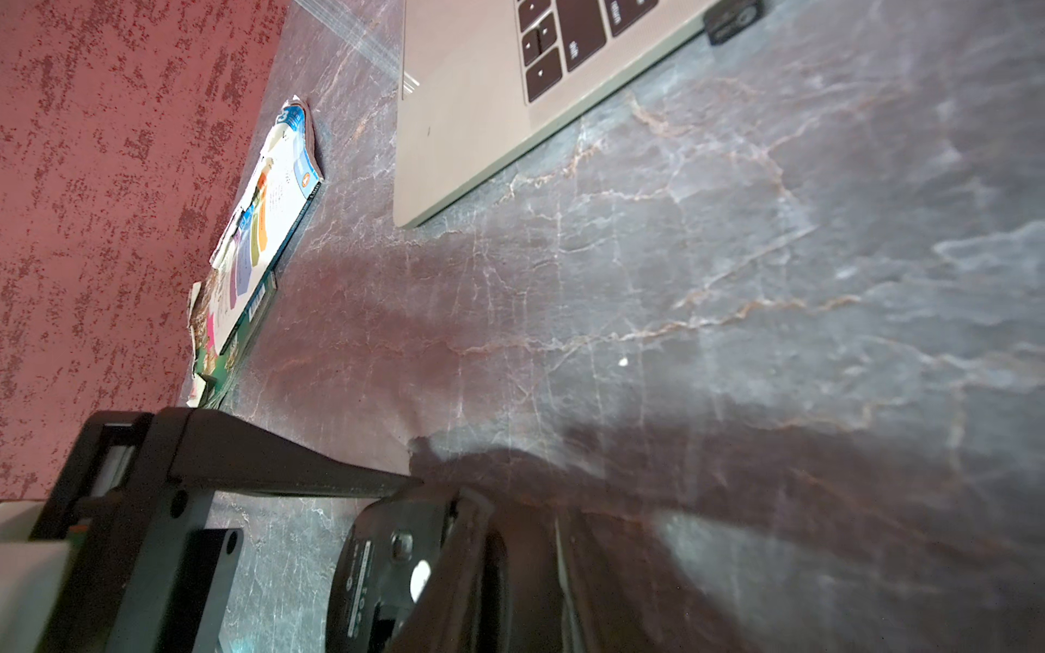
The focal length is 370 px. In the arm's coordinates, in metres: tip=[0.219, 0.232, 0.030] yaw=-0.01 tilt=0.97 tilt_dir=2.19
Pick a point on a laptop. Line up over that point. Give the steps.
Laptop: at (509, 66)
Spot straight below the gripper: (570, 513)
Offset right in the picture ≈ -0.019 m
Offset up in the picture ≈ 0.167 m
Picture right, in the arm's axes = (cos(yaw), sin(yaw)) = (cos(-0.01), sin(-0.01)) = (1.000, -0.010)
Picture up, in the arm's axes = (-sin(yaw), cos(yaw)) = (0.010, 1.000)
Move = offset right × picture right + offset up × picture up = -0.019 × (1.000, -0.010) + 0.167 × (0.010, 1.000) = (-0.017, 0.167) m
Goal = tip + move = (0.219, 0.232) + (-0.017, 0.167) = (0.202, 0.399) m
Length of the move = √((-0.017)² + 0.167²) = 0.168 m
Lined up already (within 0.02 m)? 0.168 ≥ 0.02, so no
